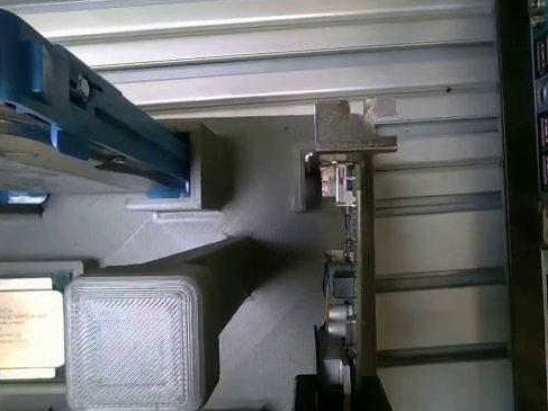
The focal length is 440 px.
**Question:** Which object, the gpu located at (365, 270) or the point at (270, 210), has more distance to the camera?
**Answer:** point at (270, 210)

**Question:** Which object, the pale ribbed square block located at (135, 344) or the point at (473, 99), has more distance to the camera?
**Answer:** point at (473, 99)

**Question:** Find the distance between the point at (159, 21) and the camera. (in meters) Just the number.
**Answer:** 0.235

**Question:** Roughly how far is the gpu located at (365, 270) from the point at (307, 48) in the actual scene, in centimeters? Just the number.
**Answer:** 13.5

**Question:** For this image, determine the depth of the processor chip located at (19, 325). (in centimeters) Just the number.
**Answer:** 21.6

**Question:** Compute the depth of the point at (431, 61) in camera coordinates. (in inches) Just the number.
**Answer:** 8.7

